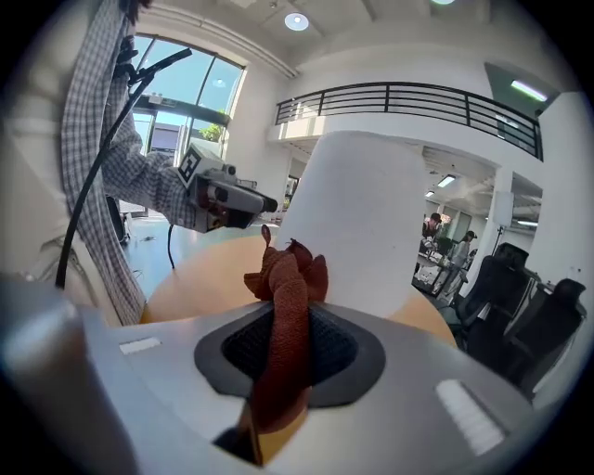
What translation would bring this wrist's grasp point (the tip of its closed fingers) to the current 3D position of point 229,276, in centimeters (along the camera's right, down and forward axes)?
(-20.2, 8.2, 30.5)

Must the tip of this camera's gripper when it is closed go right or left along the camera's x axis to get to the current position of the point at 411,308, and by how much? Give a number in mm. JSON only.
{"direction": "right", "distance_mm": 435}

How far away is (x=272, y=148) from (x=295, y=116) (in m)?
1.14

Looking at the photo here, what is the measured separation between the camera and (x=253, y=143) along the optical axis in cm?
325.1

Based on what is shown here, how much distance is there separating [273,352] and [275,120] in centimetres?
467.8

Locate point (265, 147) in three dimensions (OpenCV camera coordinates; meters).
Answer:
(-0.830, -2.435, 3.556)

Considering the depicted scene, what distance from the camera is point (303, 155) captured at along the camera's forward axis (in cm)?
449.3

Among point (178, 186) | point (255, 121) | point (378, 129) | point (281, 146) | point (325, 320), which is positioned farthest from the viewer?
point (281, 146)

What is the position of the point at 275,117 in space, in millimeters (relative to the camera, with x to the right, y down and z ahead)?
(-569, -3323, 3283)

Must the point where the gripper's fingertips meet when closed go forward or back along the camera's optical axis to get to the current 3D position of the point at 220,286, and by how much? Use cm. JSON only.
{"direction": "forward", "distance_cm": 25.4}

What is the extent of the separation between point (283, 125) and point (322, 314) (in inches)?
159.37

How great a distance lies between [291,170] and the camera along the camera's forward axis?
456.8 cm

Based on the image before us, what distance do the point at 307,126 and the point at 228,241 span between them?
123.40 inches

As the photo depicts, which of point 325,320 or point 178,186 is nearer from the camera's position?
point 325,320

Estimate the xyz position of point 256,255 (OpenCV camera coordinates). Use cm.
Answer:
(-16.4, 9.3, 57.7)

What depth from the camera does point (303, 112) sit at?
107.67 inches

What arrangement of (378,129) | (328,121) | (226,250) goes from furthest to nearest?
(328,121) → (378,129) → (226,250)

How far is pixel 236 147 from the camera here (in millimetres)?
2986

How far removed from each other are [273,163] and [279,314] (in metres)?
4.47

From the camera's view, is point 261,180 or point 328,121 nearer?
point 328,121

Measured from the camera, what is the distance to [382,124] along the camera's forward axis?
1673mm

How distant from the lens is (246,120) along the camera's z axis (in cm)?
282.3

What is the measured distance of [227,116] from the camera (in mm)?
2608

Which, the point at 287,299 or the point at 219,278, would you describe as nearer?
the point at 287,299

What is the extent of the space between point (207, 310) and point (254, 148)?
403.1 centimetres

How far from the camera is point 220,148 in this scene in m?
3.02

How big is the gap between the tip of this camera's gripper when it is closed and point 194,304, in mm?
314
